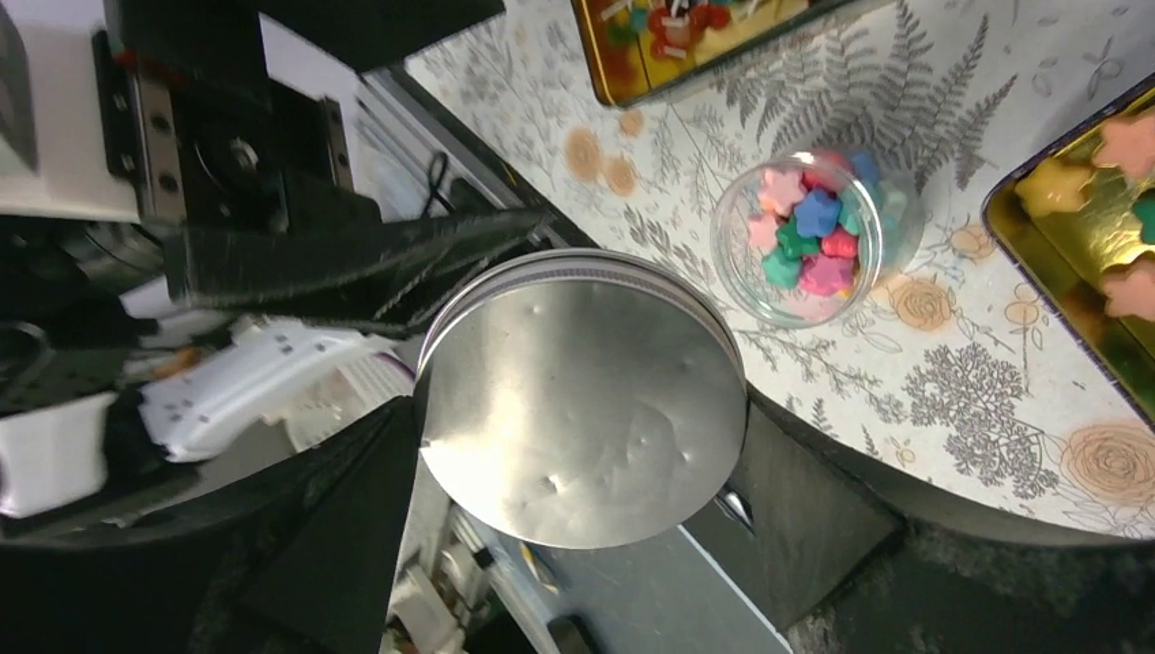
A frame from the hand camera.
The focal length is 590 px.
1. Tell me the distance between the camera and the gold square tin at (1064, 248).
24.5 cm
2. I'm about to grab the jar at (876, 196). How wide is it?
12.2 cm
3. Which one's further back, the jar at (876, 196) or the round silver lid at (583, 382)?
the jar
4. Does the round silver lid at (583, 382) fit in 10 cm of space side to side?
yes
